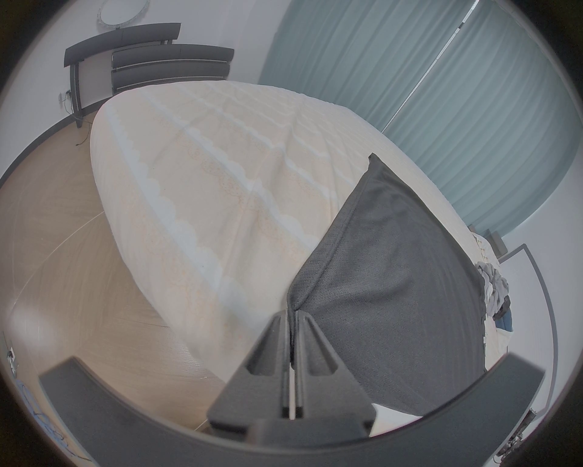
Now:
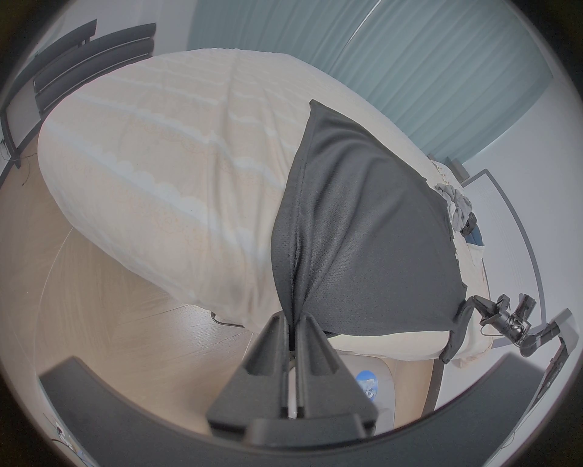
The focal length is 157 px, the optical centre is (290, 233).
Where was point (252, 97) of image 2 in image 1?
[313, 148]
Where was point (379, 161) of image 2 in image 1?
[430, 240]
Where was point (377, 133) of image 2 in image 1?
[427, 203]
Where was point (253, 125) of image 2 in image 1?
[311, 180]
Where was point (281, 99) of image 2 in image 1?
[341, 155]
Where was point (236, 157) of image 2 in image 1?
[286, 217]
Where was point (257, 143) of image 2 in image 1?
[312, 204]
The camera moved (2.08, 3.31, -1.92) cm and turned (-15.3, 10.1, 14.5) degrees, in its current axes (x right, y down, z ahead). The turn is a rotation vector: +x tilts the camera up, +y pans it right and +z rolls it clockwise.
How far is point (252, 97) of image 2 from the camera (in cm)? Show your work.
In image 1: (313, 148)
Lens distortion: too large to triangulate
Depth by eye ≈ 21.6 cm
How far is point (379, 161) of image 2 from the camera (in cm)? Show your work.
In image 1: (430, 240)
Lens distortion: too large to triangulate
Depth by eye ≈ 27.9 cm
